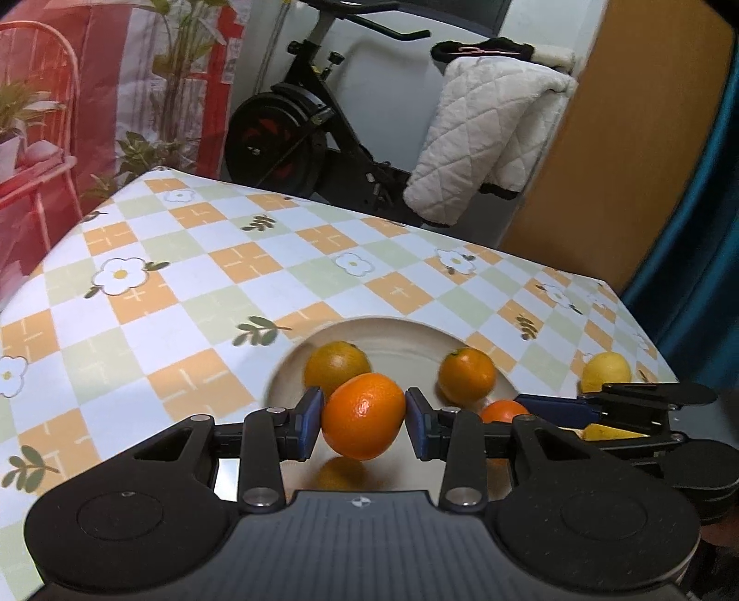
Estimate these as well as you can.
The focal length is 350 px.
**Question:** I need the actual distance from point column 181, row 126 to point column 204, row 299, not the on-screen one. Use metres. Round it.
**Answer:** Best guess: 0.78m.

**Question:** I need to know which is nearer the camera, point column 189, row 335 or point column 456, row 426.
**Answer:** I'd say point column 456, row 426.

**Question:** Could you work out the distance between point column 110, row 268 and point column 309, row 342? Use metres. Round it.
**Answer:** Somewhere around 0.21m.

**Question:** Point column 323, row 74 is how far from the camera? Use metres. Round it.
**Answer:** It's about 0.96m away.

